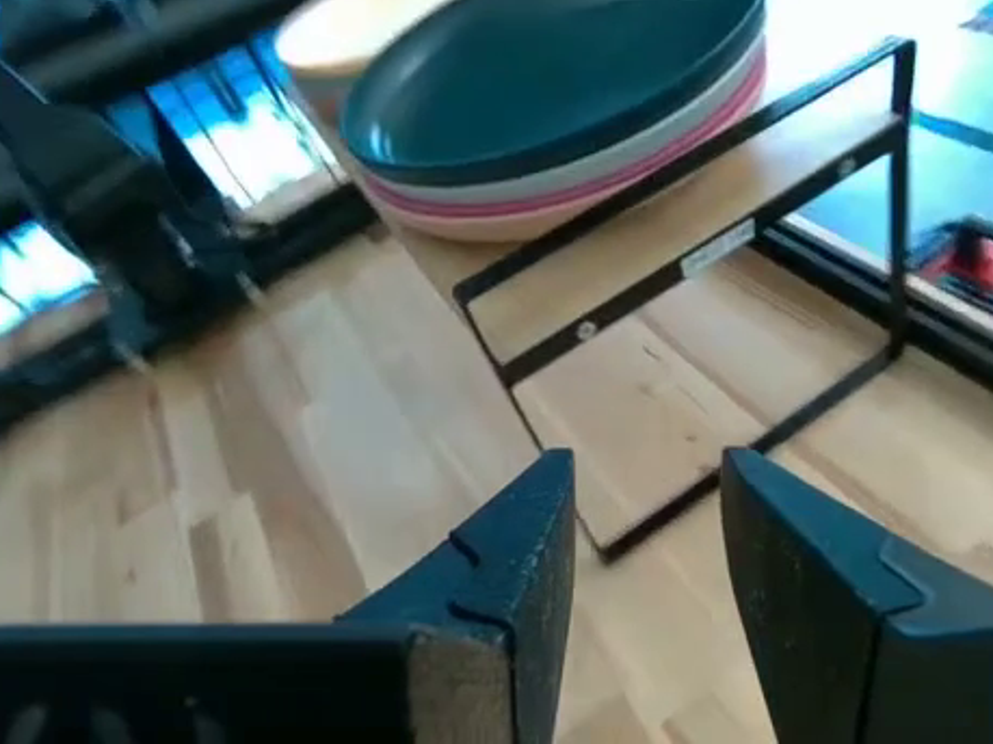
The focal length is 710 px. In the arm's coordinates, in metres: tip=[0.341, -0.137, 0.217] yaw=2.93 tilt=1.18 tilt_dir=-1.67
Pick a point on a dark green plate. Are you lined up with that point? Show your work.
Dark green plate: at (554, 63)
Where the gripper would land if lowered straight down: below the picture
Gap right in the picture ≈ -0.037 m
Gap up in the picture ≈ 0.282 m
Picture right, in the arm's axes = (cos(yaw), sin(yaw)) = (cos(2.93), sin(2.93)) = (-0.978, 0.210)
Picture up, in the arm's axes = (-sin(yaw), cos(yaw)) = (-0.210, -0.978)
Move = gap right × picture right + gap up × picture up = -0.037 × (-0.978, 0.210) + 0.282 × (-0.210, -0.978) = (-0.023, -0.284) m
New position = tip + move = (0.341, -0.137) + (-0.023, -0.284) = (0.318, -0.421) m
Distance to move = √((-0.023)² + (-0.284)²) = 0.285 m
Lined up (within 0.02 m)? 0.285 ≥ 0.02, so no
